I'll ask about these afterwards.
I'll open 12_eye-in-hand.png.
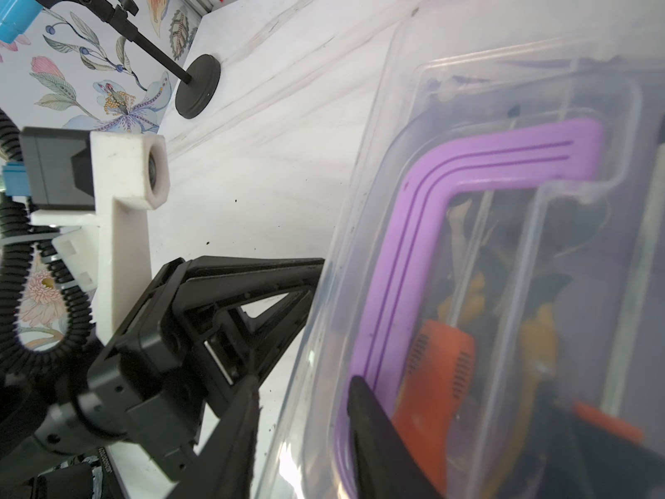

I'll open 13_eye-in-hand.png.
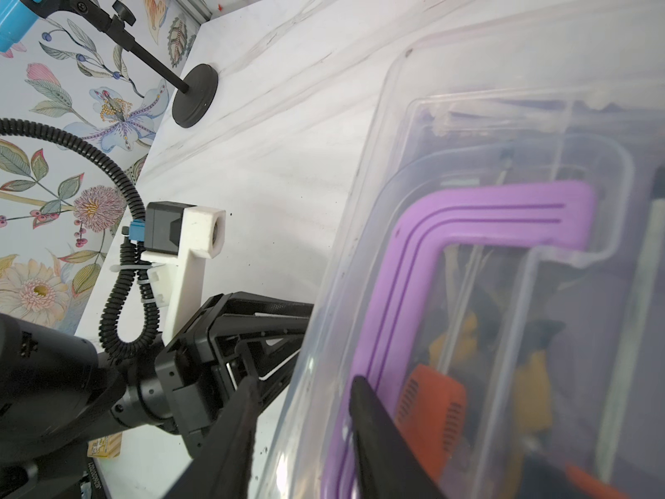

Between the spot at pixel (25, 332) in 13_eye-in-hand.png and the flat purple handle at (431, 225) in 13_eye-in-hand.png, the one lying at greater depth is the spot at pixel (25, 332) in 13_eye-in-hand.png.
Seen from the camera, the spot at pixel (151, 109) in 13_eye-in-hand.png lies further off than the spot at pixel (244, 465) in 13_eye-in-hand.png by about 48.2 cm.
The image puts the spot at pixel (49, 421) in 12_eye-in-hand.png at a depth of 12.0 cm.
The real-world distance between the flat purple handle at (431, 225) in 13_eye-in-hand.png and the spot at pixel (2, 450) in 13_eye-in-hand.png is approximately 22.0 cm.
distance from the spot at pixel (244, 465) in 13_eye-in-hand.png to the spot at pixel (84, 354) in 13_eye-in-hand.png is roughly 15.6 cm
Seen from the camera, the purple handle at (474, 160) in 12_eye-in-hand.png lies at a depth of 9.1 cm.
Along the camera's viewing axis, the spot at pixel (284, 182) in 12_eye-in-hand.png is 31.4 cm out.
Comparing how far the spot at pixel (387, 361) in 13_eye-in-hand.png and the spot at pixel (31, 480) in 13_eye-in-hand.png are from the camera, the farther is the spot at pixel (31, 480) in 13_eye-in-hand.png.
